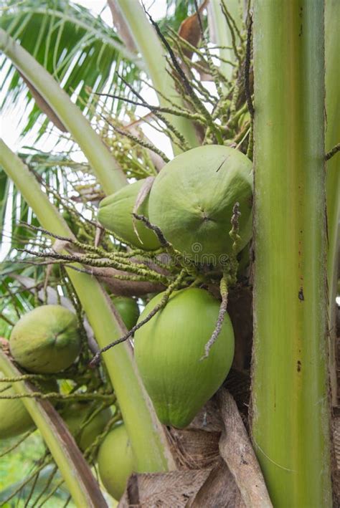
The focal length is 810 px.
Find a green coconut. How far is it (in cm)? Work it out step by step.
Pixel: (183, 354)
Edges: (174, 425), (193, 288)
Apparent size = √((193 - 174)² + (425 - 288)²) = 138 px
Physical size ≈ 22.0 cm
Distance = focal length × physical size / apparent size = 810 × 22.0 / 138 = 129.1 cm
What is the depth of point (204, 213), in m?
1.225
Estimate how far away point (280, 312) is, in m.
1.236
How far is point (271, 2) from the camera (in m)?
1.271
